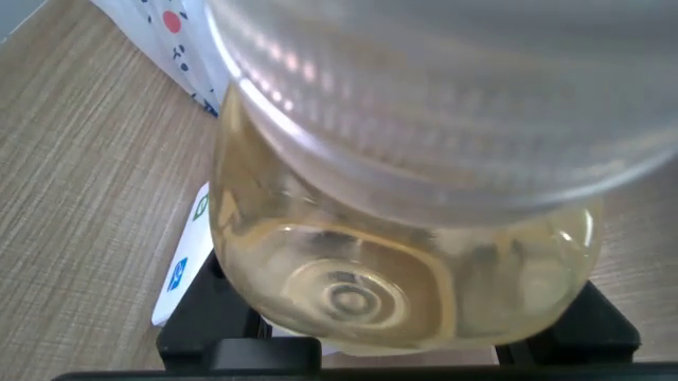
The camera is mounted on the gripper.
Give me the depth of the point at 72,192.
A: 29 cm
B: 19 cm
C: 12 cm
B: 19 cm
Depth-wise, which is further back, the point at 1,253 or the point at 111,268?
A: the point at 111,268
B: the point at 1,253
A: the point at 111,268
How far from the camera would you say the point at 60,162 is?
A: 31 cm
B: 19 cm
B: 19 cm
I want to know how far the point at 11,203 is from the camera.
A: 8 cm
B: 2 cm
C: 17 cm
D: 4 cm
C: 17 cm
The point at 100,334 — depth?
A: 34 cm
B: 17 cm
B: 17 cm
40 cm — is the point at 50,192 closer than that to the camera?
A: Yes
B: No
A: Yes
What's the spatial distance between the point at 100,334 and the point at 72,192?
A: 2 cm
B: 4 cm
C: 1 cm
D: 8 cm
D: 8 cm
